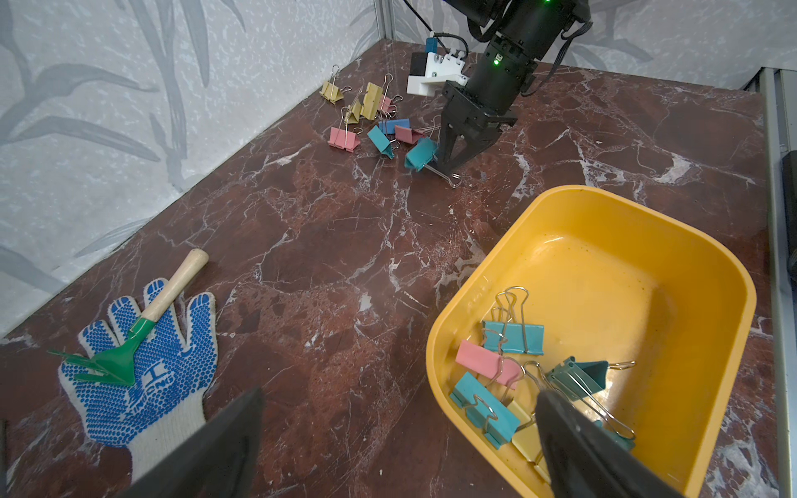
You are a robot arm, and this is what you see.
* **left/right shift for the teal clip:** right: 1.4 inches
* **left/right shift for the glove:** left: 10.4 inches
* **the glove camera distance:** 11.5 inches
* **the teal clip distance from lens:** 15.5 inches
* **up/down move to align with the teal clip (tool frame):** up: 0.7 inches
